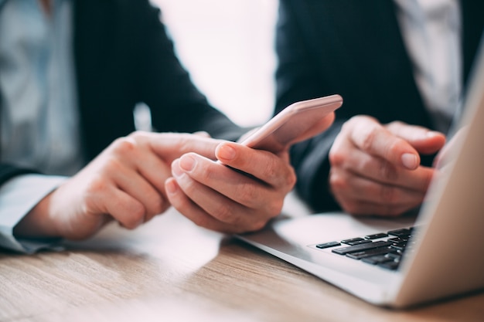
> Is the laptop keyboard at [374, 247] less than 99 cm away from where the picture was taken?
Yep
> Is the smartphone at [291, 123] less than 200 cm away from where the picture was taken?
Yep
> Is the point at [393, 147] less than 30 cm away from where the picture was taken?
Nope
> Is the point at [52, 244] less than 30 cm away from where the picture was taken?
Nope
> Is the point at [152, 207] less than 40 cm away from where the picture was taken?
Nope
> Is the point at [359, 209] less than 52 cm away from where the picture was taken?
Nope
